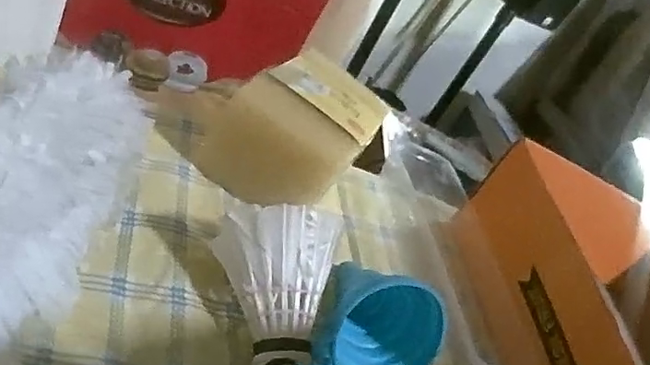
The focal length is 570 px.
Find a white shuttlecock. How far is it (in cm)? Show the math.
Position in the image: (272, 252)
Edges: (250, 332), (285, 205)
Size in the image = √((285 − 250)² + (332 − 205)²) = 132 px
Physical size ≈ 6.1 cm
Distance from the camera = focal length × physical size / size in the image = 570 × 6.1 / 132 = 26.3 cm
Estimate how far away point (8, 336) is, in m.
0.194
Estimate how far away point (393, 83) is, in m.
1.201
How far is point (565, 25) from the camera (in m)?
1.062
